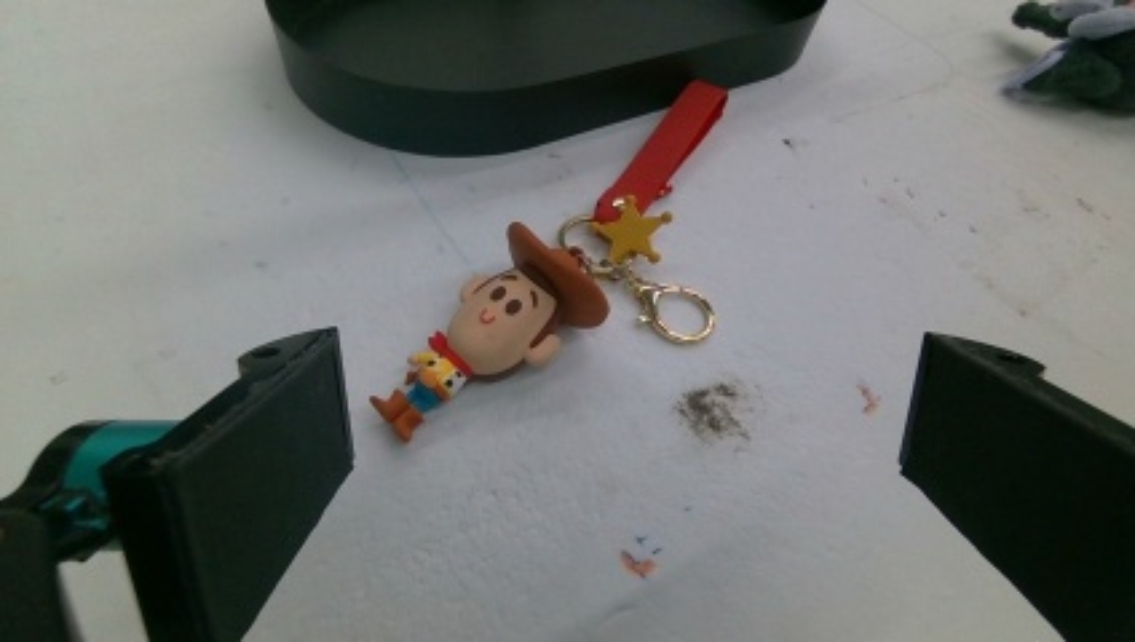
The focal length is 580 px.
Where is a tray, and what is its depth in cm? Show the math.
Location: (523, 49)
Opposite edges: (287, 77), (769, 77)
Size in pixels = 769 − 287 = 482 px
Actual size ≈ 23.3 cm
Depth = focal length × actual size ÷ size in pixels = 580 × 23.3 ÷ 482 = 28.0 cm
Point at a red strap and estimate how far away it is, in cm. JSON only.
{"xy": [691, 116], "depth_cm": 25.5}
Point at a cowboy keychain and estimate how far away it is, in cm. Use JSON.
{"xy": [544, 295], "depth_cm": 17.1}
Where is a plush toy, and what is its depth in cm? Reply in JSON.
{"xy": [1085, 73], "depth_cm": 31.6}
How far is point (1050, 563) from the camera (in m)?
0.070
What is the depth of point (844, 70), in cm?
32.7
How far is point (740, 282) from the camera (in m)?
0.217
